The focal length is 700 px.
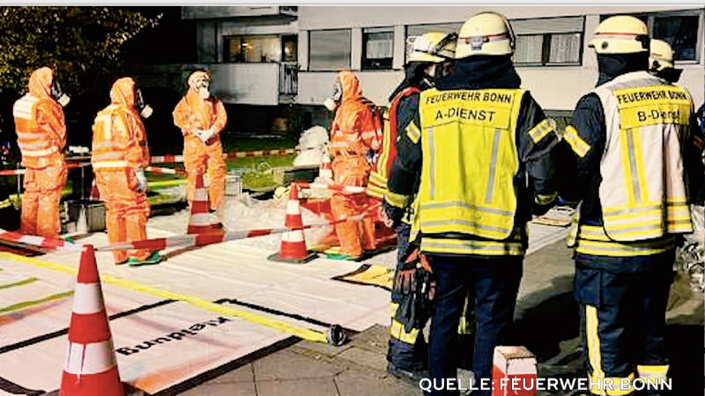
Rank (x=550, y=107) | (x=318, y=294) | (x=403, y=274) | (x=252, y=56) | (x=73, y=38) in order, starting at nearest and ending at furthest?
(x=403, y=274)
(x=318, y=294)
(x=73, y=38)
(x=550, y=107)
(x=252, y=56)

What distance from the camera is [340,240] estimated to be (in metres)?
7.64

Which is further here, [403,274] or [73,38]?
[73,38]

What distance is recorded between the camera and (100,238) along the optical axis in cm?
861

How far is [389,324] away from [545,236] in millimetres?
4120

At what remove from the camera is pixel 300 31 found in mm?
24969

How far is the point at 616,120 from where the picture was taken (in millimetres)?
3568

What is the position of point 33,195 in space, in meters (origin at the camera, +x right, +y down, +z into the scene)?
(-3.60, -0.02, 7.84)

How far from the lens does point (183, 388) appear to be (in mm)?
4133

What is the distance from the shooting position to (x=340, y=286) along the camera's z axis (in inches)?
258

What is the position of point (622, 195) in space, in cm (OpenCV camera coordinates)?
(140, -1, 362)

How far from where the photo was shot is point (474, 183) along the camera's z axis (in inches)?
138

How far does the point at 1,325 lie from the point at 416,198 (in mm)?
3579

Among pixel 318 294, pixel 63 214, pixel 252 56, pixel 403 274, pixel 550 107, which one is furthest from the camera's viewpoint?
pixel 252 56

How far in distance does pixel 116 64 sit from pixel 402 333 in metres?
14.8

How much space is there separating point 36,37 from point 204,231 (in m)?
7.69

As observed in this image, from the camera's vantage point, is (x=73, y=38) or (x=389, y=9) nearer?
(x=73, y=38)

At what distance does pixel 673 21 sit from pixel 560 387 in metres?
16.1

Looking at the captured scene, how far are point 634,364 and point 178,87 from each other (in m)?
27.4

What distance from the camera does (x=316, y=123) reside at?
25.5 metres

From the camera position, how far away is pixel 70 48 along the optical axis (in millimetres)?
14297

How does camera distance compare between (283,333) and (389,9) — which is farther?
(389,9)

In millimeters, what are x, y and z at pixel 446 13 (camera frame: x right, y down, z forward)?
(2779, -5467, 20609)
